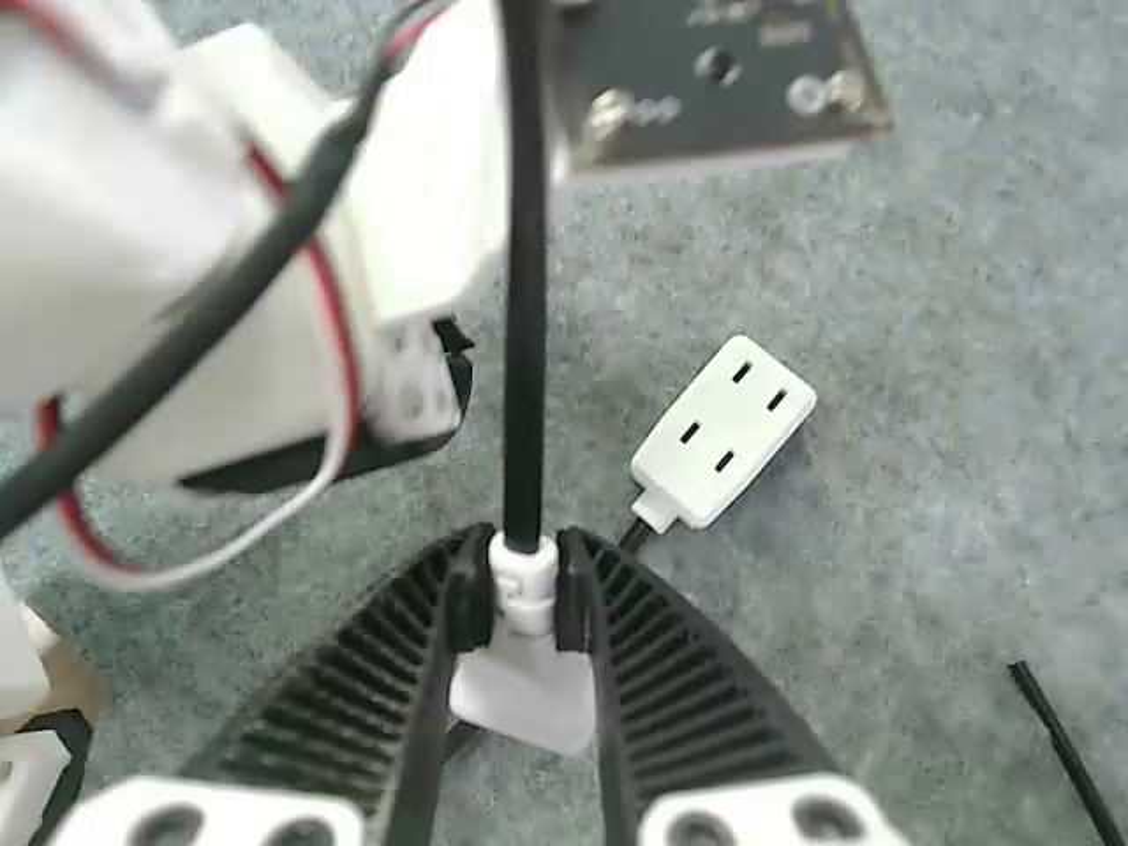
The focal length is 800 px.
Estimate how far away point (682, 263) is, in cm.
27.2
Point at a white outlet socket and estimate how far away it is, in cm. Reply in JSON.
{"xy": [723, 434], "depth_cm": 22.4}
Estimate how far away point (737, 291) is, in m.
0.269
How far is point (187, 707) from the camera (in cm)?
21.3
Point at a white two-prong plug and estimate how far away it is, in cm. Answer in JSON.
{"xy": [524, 681], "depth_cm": 14.1}
